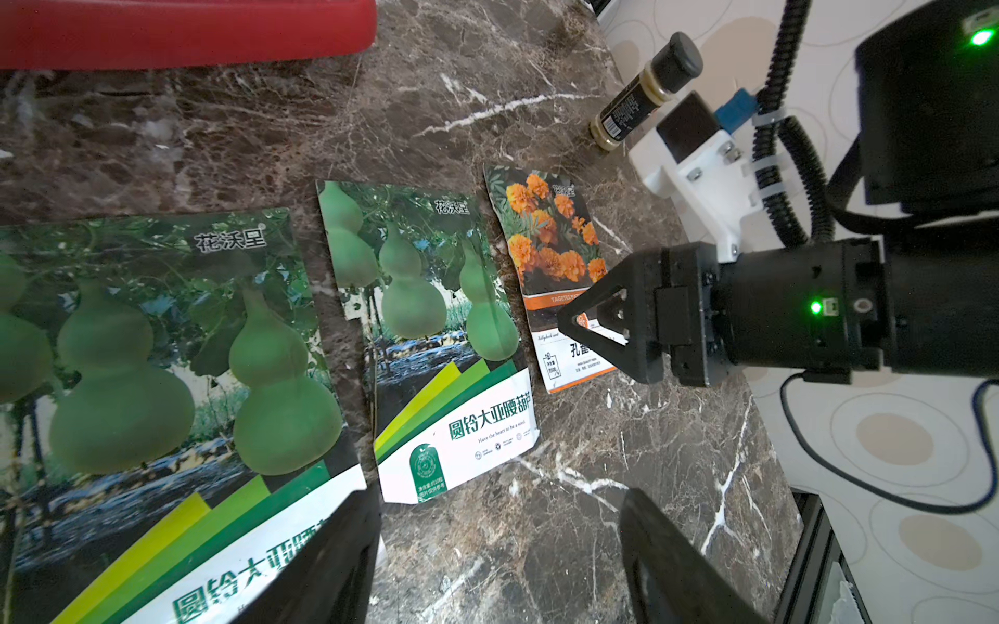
If the hand keeps moving straight where it points, how far until the fingertips are level with the dark-capped spice bottle, in centimetres?

32.3 cm.

Estimate the vertical offset, in the gripper's frame, from the end-effector axis to the dark-capped spice bottle. Measure in centimetres.

Up: 11.2 cm.

How far left or right should I steer the arm to line up with the dark-capped spice bottle, in centimetres?

Right: 14.2 cm.

